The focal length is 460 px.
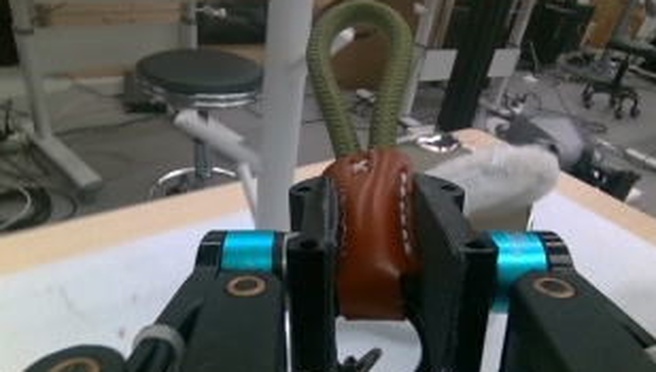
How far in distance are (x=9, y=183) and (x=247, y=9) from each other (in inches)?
49.28

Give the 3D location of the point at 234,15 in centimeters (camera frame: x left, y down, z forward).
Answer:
(43.3, -78.5, 218.5)

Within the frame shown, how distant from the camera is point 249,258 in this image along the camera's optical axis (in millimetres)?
86

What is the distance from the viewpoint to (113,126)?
1.954 m

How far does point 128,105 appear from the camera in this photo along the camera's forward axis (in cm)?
209.4

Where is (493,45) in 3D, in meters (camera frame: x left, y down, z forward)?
(-0.511, -0.431, 1.442)

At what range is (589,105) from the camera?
3.130 meters

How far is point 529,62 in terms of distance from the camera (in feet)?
11.494

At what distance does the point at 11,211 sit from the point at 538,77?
3.330 m

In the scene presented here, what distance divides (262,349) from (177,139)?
1.997m

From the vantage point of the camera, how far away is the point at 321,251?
8.1 centimetres

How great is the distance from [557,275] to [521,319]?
1.1 centimetres

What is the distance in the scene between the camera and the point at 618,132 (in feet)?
8.978

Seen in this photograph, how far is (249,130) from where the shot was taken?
6.988 ft

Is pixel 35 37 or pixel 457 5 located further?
pixel 457 5

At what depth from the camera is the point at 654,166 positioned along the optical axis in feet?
7.906

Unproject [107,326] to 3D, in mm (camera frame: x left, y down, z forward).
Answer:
(150, 95, 307)

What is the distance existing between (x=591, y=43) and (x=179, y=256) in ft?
13.641

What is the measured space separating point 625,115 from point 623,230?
304.3cm

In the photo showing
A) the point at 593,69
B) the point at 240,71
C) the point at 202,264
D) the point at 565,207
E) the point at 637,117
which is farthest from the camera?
the point at 593,69

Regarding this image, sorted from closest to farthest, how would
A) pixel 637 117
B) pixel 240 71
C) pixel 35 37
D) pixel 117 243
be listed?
pixel 117 243
pixel 240 71
pixel 35 37
pixel 637 117

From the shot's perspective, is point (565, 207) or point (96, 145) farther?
point (96, 145)

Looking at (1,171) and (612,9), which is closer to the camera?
(1,171)
